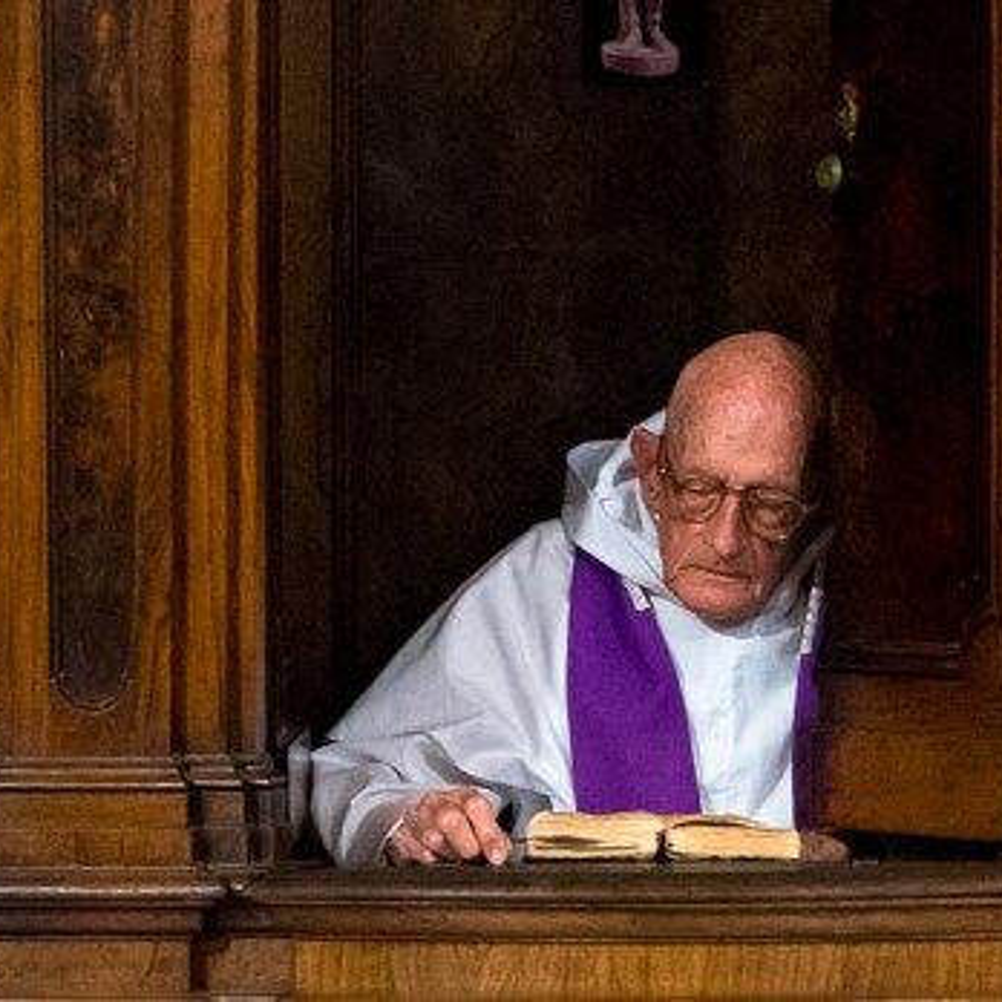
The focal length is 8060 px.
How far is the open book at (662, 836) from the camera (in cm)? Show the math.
Opposite edges: (524, 836), (800, 836)
Real size ≈ 34.1 cm
Size in the image = 800 − 524 = 276 px
Depth = focal length × real size / size in the image = 8060 × 34.1 / 276 = 995.8 cm
